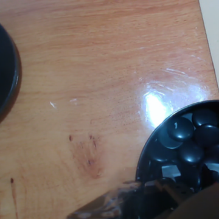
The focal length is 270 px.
Operator: Estimate depth: the bowl at [154, 151]. No need to be exact.
Robot: ~8 inches
Operator: Estimate the true distance between the spot at [96, 172] and the bowl at [154, 151]. No need to be exact.
Robot: ~3 inches
Operator: Determine whether the spot at [218, 82] is located at a distance greater than 6 inches from the camera.
Robot: yep
Operator: From the spot at [183, 19], how far is the spot at [3, 158]? No need to be exact.
Robot: ~9 inches
Operator: How far does the spot at [31, 143] lie from the point of view of this shot? No need to be exact.
Robot: ~11 inches
Operator: Can you tell how far the spot at [94, 22] is from the camera? No need to be exact.
Robot: ~11 inches
Operator: How far away from the viewer does the spot at [183, 19] sit? No need to be exact.
Robot: ~10 inches
Operator: Camera distance of the spot at [3, 158]? No need to be exact.
Robot: ~11 inches
